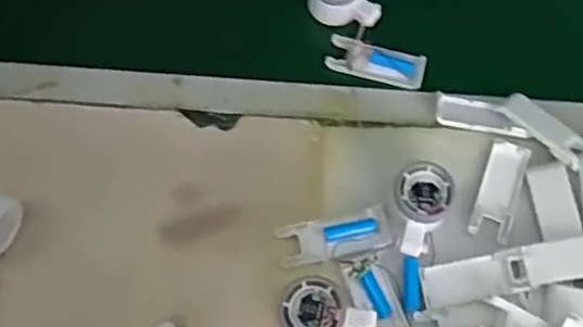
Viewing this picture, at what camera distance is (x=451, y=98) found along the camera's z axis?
2.209 ft

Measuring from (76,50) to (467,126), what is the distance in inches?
35.46

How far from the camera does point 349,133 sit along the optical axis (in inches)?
26.13

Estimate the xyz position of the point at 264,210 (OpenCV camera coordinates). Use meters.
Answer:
(-0.025, 0.045, 0.640)

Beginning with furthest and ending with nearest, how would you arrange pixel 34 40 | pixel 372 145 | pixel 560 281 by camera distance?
1. pixel 34 40
2. pixel 372 145
3. pixel 560 281

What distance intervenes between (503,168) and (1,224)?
47.0cm

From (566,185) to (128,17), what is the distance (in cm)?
99.3

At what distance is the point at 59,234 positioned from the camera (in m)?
0.63

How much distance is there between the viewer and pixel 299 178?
0.65 metres

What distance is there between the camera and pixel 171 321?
600 millimetres

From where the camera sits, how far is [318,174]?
25.57 inches

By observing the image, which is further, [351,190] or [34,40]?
[34,40]

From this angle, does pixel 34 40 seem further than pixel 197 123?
Yes

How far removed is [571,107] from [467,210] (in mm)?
172

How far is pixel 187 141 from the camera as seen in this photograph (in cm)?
66.5

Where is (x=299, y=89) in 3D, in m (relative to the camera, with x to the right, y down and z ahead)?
(0.009, -0.078, 0.681)

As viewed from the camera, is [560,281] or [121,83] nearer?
[560,281]

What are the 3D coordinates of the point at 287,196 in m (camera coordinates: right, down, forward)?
(-0.003, 0.032, 0.643)

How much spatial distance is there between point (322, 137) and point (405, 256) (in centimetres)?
14.5

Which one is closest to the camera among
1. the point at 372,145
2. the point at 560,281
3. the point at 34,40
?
the point at 560,281

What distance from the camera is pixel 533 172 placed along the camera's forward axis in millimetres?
640

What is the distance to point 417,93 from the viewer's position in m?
0.68

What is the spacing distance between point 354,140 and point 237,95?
0.424 feet
